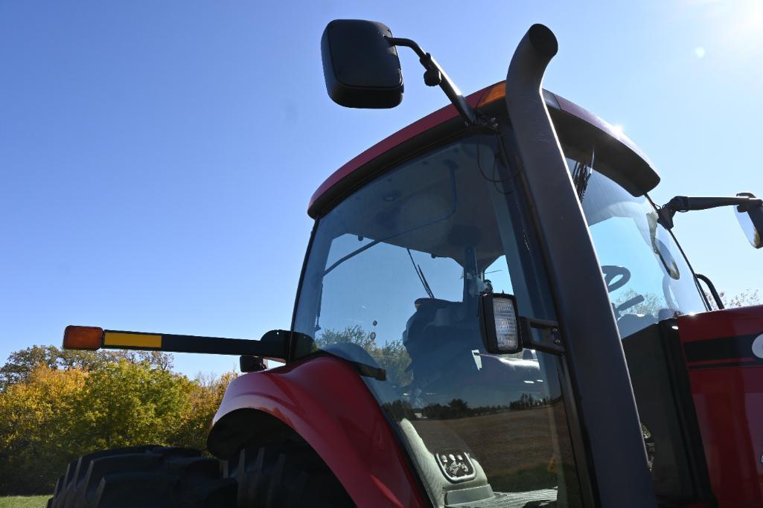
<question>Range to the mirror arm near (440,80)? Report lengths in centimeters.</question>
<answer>245.1 cm.</answer>
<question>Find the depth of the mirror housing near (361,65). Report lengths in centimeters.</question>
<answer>229.6 cm, roughly.</answer>
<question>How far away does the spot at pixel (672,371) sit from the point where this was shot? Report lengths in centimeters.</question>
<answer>The camera is 250.3 cm from the spot at pixel (672,371).</answer>
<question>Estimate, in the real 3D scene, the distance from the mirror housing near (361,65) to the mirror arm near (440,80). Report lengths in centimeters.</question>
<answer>About 31.4 cm.</answer>
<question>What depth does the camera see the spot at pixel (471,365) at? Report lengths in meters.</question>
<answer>Close to 2.570 m.</answer>
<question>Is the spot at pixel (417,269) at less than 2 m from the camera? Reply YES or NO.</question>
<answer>NO</answer>
